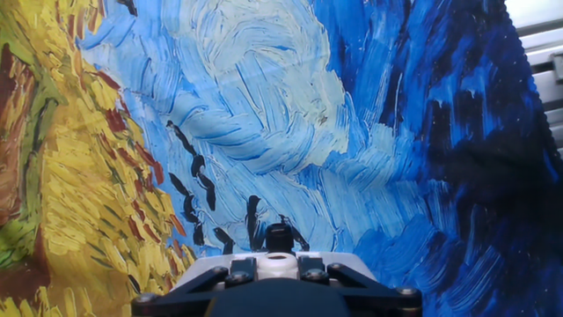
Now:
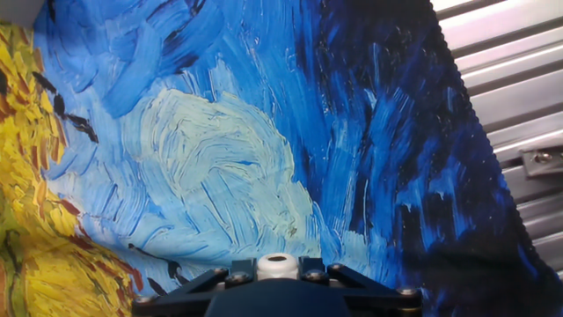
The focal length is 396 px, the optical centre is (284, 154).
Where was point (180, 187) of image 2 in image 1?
[215, 67]
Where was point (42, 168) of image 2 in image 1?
[77, 37]
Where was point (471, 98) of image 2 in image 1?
[506, 1]
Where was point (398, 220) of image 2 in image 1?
[428, 115]
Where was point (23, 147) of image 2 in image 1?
[60, 15]
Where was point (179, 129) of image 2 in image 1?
[218, 9]
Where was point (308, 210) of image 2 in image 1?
[340, 99]
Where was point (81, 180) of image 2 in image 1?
[116, 52]
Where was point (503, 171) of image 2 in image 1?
[533, 74]
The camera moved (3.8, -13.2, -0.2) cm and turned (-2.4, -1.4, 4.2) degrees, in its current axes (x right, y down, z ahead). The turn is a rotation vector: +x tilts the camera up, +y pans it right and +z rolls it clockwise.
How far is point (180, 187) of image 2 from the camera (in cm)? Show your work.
Match in image 1: (215, 67)
Lens distortion: small
Corrected for the turn = (215, 67) rotated by (2.4, 1.4, -4.2) degrees = (217, 55)
Parallax in y = 55 - 187 = -132 px
Pixels from centre = 55 - 154 = -99 px
Depth = (focal length * move down - pixels from centre * move ahead) / parallax = (396 * (-13.2) - (-99) * (-0.2)) / (-132) = (-5227.2 - 19.8) / (-132) = -5247 / (-132) = 39.8 cm
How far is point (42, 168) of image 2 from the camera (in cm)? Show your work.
Match in image 1: (77, 37)
Lens distortion: small
Corrected for the turn = (77, 37) rotated by (2.4, 1.4, -4.2) degrees = (78, 36)
Parallax in y = 36 - 168 = -132 px
Pixels from centre = 36 - 154 = -118 px
Depth = (focal length * move down - pixels from centre * move ahead) / parallax = (396 * (-13.2) - (-118) * (-0.2)) / (-132) = (-5227.2 - 23.6) / (-132) = -5250.8 / (-132) = 39.8 cm
